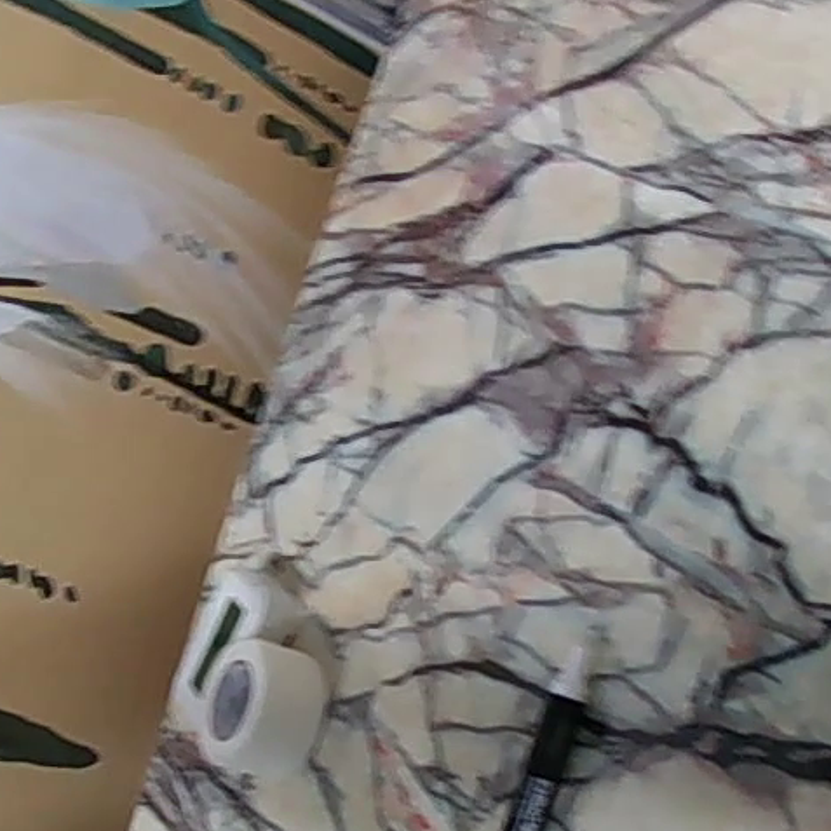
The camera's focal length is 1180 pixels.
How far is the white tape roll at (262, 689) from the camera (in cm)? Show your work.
Real size ≈ 6.7 cm
Opposite edges: (252, 775), (277, 643)
Size in pixels = √((277 − 252)² + (775 − 643)²) = 134 px
Depth = focal length × real size ÷ size in pixels = 1180 × 6.7 ÷ 134 = 59.0 cm
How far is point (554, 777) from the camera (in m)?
0.417
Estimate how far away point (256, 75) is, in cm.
80.5
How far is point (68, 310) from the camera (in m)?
0.751
